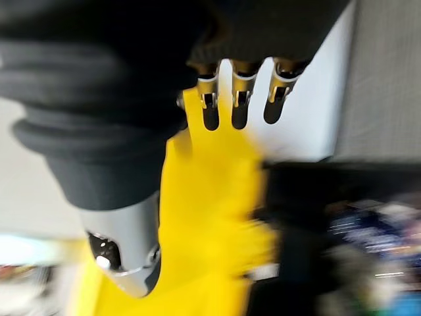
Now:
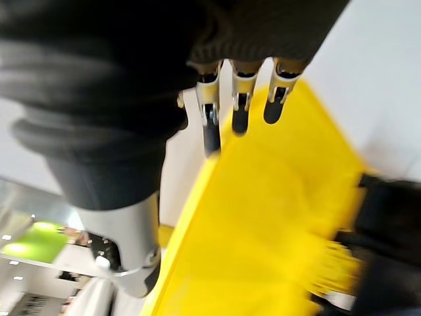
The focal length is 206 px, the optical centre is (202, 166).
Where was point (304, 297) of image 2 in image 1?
[225, 276]
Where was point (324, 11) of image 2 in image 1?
on the gripper
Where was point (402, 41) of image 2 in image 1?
hidden
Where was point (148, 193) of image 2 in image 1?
on the gripper
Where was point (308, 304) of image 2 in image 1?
[229, 282]
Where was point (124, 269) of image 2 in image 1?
on the gripper
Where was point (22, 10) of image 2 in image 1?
on the gripper
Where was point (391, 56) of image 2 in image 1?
hidden
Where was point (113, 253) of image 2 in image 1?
on the gripper
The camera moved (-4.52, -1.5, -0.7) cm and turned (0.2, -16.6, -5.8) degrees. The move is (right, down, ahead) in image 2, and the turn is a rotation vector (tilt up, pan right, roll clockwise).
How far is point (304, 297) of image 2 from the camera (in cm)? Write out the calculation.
Same point in image 1: (225, 276)
Lens distortion: small
With the camera's turn undone = (225, 276) rotated by (-0.2, 16.6, 5.8) degrees = (277, 290)
Disparity in x = 277 - 304 = -27 px
Pixels from centre = 277 - 202 = 75 px
Depth = (focal length * move right - pixels from centre * move ahead) / disparity = (206 * (-4.52) - 75 * (-0.7)) / (-27) = (-931.12 - (-52.5)) / (-27) = -878.62 / (-27) = 32.5 cm
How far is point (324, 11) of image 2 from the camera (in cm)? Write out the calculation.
Same point in image 1: it moves with the camera, so can't triangulate
Depth by eye ≈ 5.5 cm
